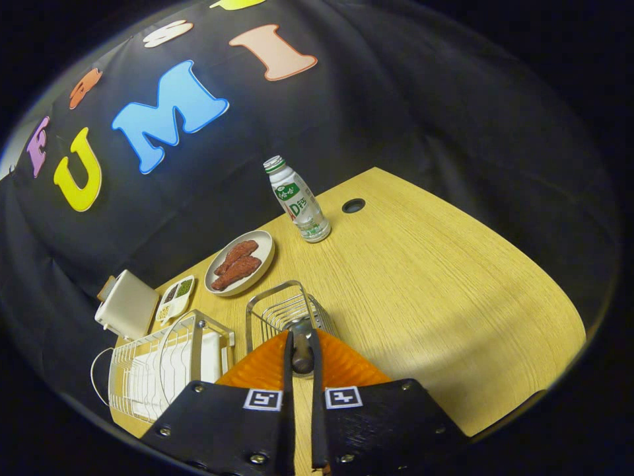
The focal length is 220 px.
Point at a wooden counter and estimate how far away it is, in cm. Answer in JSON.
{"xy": [437, 283], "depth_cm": 21.9}
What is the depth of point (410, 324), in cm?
20.2
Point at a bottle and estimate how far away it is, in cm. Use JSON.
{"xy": [298, 199], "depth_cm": 35.6}
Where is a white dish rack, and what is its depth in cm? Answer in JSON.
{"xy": [159, 371], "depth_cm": 29.0}
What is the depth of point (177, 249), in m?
0.625
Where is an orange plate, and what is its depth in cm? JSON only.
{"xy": [337, 364], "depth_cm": 9.6}
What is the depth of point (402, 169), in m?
0.603
